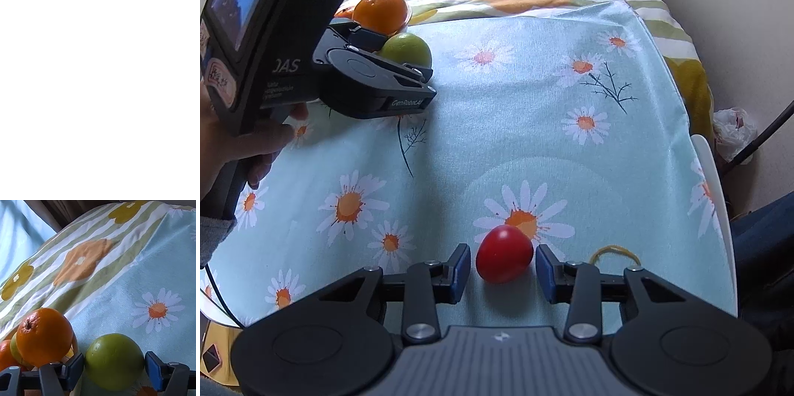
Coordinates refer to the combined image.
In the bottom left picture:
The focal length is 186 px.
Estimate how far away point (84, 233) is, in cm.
90.7
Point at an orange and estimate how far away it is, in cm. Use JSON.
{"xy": [44, 337], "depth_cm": 15.9}
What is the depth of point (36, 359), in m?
0.164
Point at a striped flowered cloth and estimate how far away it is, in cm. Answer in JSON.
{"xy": [80, 261], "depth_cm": 72.9}
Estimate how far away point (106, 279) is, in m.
0.591
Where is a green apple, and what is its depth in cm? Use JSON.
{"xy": [114, 361], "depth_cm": 14.0}
